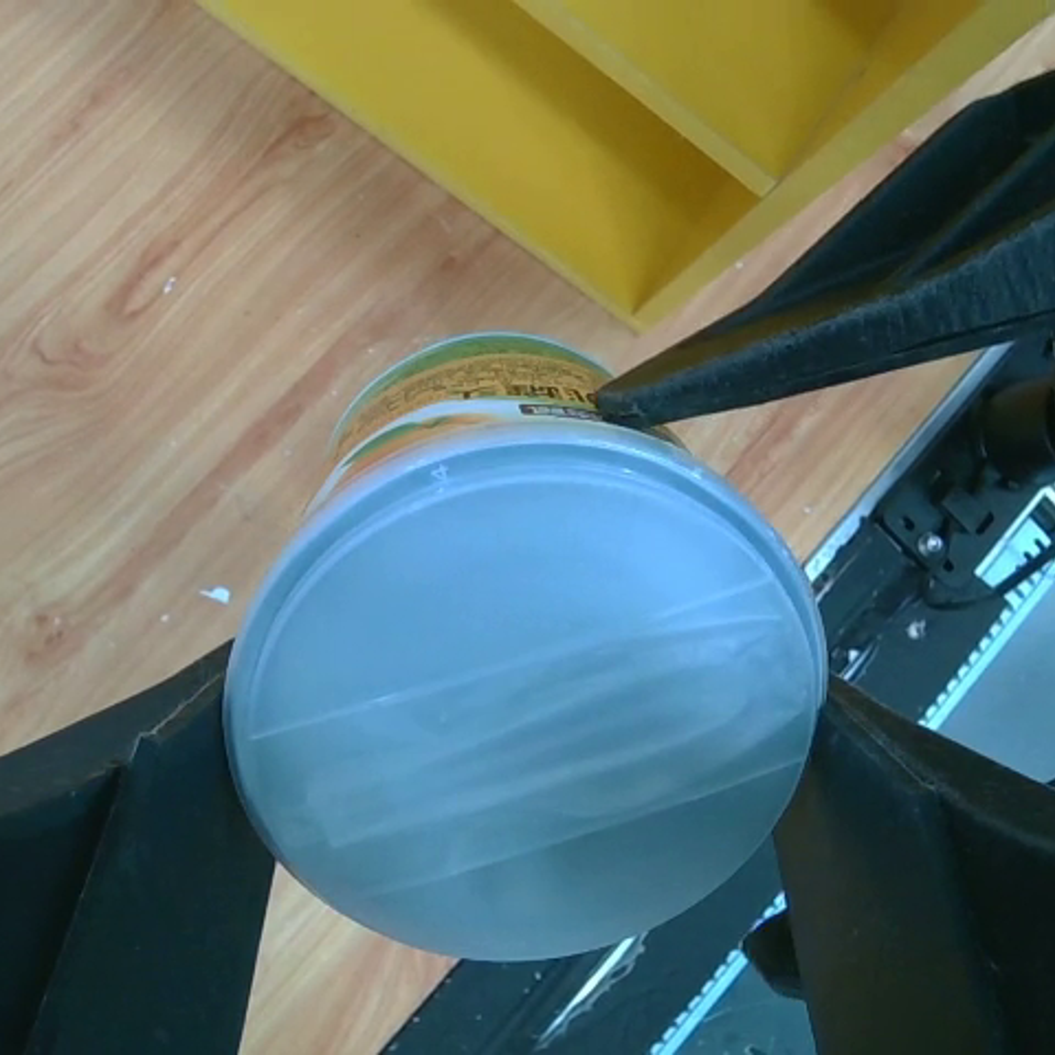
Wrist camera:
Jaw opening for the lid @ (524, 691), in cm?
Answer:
7.1 centimetres
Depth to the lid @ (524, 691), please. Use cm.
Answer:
10.0 centimetres
